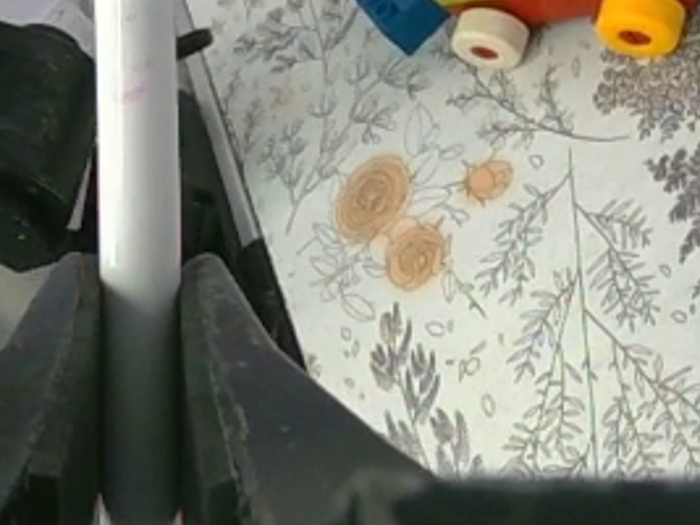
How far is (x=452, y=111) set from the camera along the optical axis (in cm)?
46.5

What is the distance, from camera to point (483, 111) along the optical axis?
45.3 centimetres

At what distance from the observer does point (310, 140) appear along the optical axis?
51.7 centimetres

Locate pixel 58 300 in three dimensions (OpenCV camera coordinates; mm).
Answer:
(-31, 4, 120)

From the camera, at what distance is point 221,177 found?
0.552 metres

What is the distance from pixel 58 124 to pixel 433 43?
163mm

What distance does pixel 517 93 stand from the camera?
447mm

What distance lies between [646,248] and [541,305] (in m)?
0.039

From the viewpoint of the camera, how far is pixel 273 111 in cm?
54.5

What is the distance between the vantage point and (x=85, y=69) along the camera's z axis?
0.461 m

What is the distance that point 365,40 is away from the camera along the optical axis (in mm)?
524

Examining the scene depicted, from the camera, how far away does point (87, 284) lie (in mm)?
126

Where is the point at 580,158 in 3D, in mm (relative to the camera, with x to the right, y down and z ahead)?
(78, -37, 414)

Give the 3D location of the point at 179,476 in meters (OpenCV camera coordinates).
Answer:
(-0.019, 0.023, 0.127)
